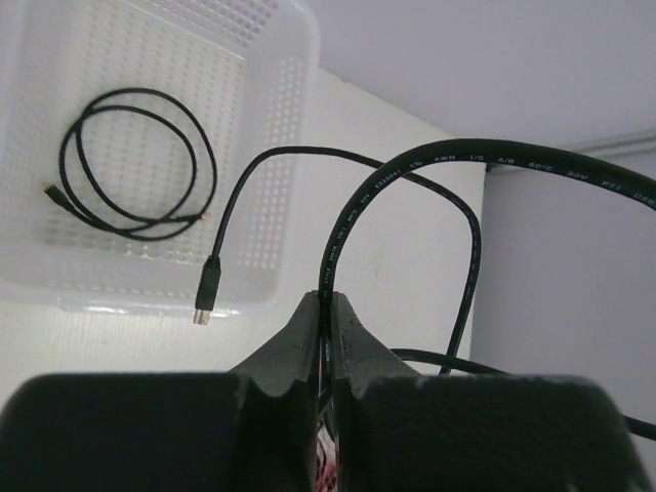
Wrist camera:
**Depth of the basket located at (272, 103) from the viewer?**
47.0 centimeters

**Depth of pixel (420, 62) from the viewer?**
53.8 centimeters

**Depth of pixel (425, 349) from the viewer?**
73.2 centimeters

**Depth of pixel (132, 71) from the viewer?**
42.3 centimeters

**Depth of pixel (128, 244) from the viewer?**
42.3 centimeters

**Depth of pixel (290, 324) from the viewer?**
10.7 centimeters

